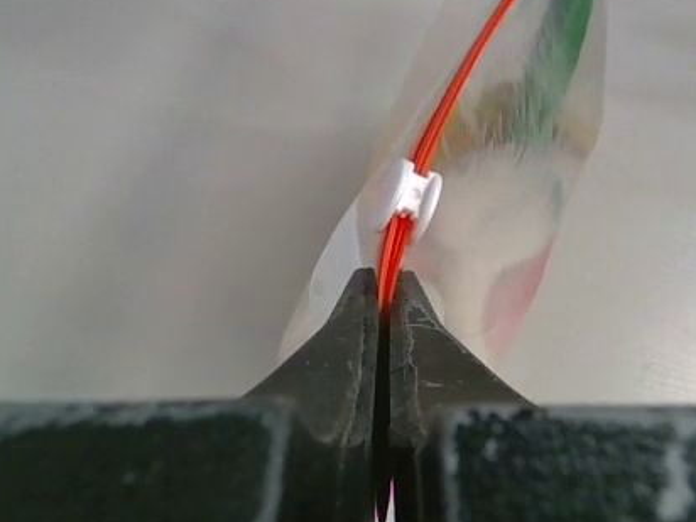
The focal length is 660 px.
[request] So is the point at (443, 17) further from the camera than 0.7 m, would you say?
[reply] Nope
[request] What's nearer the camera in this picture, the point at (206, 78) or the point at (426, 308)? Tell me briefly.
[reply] The point at (426, 308) is nearer the lens.
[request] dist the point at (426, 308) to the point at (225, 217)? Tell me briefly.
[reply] Just about 0.302 m.
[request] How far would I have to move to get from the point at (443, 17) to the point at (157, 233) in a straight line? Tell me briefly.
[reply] approx 0.246 m
